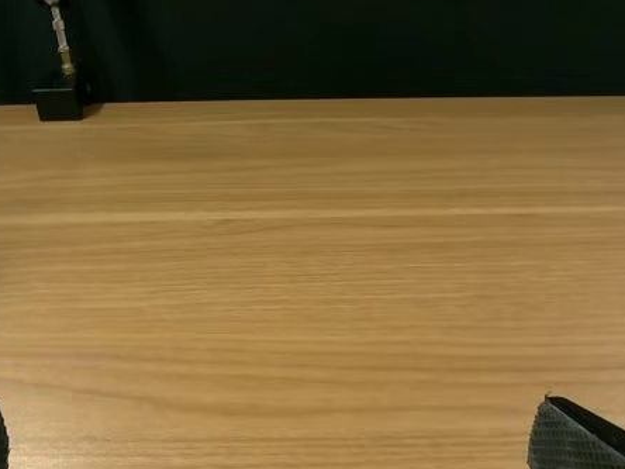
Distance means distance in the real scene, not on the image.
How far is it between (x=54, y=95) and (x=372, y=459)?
1.571ft

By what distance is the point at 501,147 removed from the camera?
0.52 m

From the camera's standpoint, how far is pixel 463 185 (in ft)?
1.51

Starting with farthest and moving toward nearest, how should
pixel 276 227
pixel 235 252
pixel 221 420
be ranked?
pixel 276 227
pixel 235 252
pixel 221 420

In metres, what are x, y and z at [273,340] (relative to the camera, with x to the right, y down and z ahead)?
(-0.022, 0.060, 0.313)

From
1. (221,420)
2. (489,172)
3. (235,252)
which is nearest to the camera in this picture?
(221,420)

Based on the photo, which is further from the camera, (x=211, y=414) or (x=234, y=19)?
(x=234, y=19)

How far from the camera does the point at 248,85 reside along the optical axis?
27.22 inches

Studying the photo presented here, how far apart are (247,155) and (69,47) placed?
0.26 m

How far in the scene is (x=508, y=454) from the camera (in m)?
0.26

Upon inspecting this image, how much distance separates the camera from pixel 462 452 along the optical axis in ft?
0.85

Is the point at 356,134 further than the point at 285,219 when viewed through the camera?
Yes

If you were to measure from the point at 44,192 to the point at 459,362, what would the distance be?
0.35 metres

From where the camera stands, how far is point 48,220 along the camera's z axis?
1.324 feet

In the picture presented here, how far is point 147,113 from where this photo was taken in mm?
573

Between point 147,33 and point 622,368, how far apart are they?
599 millimetres

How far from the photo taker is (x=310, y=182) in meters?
0.46

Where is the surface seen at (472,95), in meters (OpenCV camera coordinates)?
(0.201, -0.177, 0.708)

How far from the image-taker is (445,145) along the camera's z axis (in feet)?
1.71

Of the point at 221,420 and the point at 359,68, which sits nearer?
the point at 221,420

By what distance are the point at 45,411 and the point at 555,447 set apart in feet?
0.83

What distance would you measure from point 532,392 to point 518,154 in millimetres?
278

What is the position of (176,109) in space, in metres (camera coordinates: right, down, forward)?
(-0.148, -0.136, 0.582)
